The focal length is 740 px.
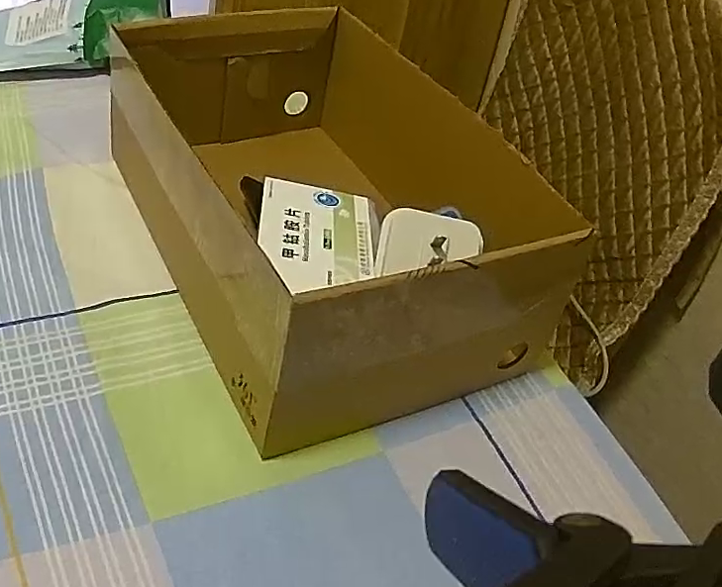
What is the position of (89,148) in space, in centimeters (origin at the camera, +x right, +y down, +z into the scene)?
(-23.6, -13.0, 61.3)

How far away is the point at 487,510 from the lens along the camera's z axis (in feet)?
0.397

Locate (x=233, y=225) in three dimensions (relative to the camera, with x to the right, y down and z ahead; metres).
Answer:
(-0.066, -0.036, 0.382)

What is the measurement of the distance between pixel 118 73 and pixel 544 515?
0.440 m

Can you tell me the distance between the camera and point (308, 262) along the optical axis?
421 millimetres

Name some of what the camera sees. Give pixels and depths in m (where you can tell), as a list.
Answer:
- cardboard box (402, 348): 0.410 m
- white pouch (432, 244)
- white medicine box (315, 244): 0.436 m

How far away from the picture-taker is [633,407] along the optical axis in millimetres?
1069

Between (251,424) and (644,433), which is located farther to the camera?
(644,433)

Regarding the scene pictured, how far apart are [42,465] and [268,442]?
13.1 cm

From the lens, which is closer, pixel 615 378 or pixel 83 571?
pixel 83 571

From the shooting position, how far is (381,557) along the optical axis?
1.288ft

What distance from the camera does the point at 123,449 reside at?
1.331ft

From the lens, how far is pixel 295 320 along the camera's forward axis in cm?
34.7

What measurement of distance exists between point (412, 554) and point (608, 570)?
33.0cm

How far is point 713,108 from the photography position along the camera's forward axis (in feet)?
2.552

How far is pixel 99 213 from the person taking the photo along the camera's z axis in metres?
0.554

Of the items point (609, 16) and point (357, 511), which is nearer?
point (357, 511)

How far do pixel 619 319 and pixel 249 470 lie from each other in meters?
0.657
